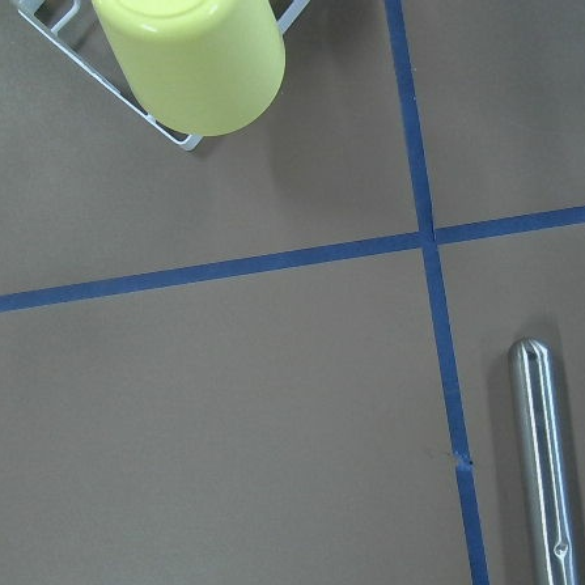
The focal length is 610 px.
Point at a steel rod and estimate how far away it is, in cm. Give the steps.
Pixel: (547, 497)
Endpoints: (525, 486), (568, 481)
Size in pixels = sqrt((568 - 525)^2 + (486 - 481)^2) = 43 px
Real size: about 2.5 cm
Depth = focal length * real size / size in pixels = 610 * 2.5 / 43 = 35.5 cm
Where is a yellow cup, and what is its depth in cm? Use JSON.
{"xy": [195, 59], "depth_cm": 24.6}
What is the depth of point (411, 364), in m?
0.367
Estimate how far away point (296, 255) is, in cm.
36.9
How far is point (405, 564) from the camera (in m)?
0.367
